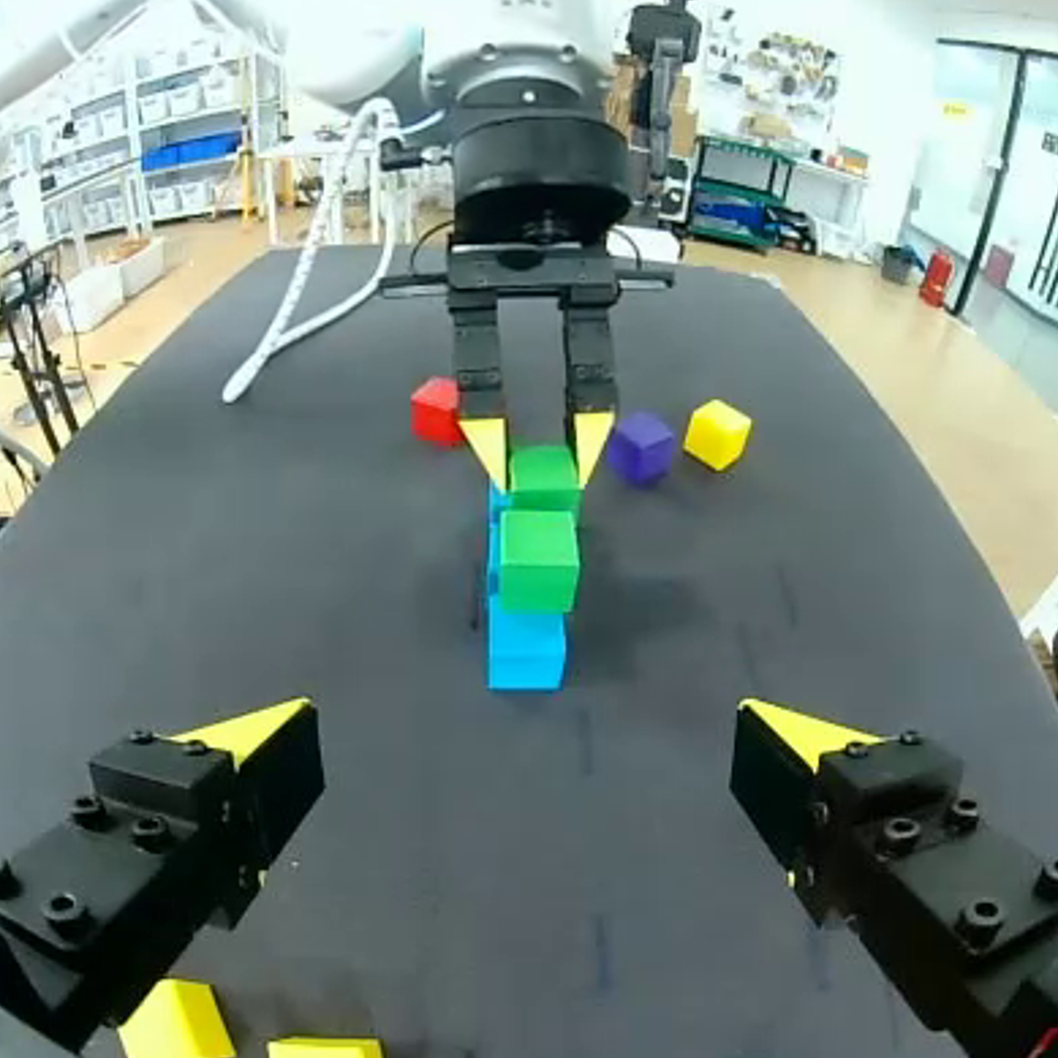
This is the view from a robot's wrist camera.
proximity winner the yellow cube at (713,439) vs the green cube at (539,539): The green cube
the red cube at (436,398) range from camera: 35 cm
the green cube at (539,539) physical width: 3 cm
